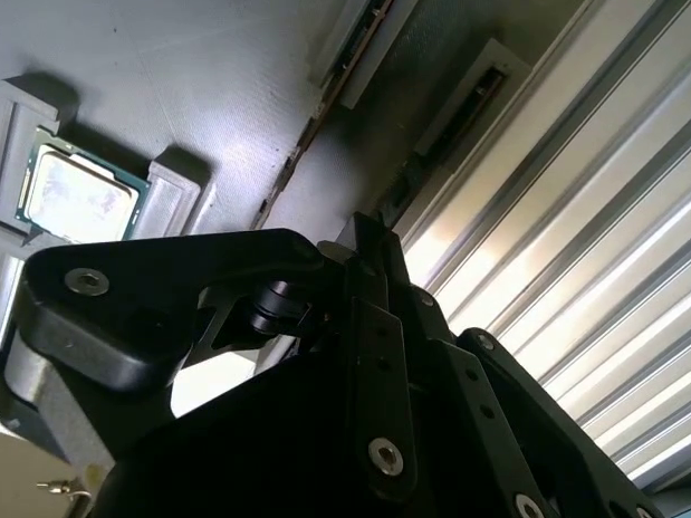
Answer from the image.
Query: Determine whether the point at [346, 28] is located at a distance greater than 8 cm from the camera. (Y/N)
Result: Y
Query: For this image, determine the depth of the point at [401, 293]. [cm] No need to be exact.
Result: The camera is 12 cm from the point at [401, 293].
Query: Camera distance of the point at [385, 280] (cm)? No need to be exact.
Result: It's about 12 cm away.
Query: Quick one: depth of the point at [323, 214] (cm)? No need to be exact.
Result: Depth: 16 cm.
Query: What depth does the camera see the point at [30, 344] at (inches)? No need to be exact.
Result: That's 3 in.
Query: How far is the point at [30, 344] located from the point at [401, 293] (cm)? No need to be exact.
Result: They're about 8 cm apart.
